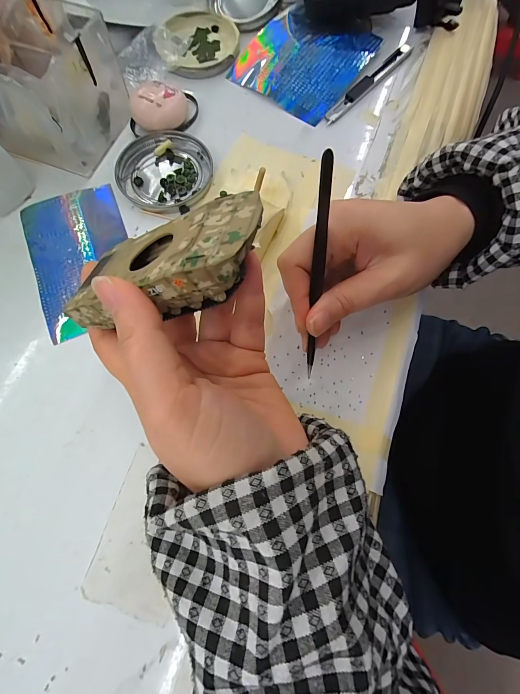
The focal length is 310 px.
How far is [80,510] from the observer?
0.199m

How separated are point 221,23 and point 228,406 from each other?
1.329 feet

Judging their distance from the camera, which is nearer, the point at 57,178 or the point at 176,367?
the point at 176,367

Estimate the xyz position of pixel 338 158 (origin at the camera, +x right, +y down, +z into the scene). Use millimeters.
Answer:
(69, -166, 276)

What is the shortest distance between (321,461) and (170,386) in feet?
0.199

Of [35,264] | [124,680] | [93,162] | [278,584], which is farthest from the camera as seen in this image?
[93,162]

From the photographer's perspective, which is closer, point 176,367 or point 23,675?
point 176,367

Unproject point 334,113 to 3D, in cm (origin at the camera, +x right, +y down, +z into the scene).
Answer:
(6.9, -21.4, 28.7)

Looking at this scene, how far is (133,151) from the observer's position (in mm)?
277

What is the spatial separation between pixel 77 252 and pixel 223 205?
0.170 meters

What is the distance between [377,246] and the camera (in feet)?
0.588

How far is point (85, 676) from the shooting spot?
0.174 metres

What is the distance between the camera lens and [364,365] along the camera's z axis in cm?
22.4

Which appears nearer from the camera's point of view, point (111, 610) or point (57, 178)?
point (111, 610)

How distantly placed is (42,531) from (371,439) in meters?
0.216

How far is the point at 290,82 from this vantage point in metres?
0.296

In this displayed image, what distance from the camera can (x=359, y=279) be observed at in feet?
0.610

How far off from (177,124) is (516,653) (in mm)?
590

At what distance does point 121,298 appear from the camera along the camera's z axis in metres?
0.116

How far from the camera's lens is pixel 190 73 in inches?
11.92

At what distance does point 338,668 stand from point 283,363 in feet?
0.503

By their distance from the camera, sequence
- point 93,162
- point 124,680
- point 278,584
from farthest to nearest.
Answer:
point 93,162, point 124,680, point 278,584

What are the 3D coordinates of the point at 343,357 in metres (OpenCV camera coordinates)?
(0.060, 0.008, 0.225)
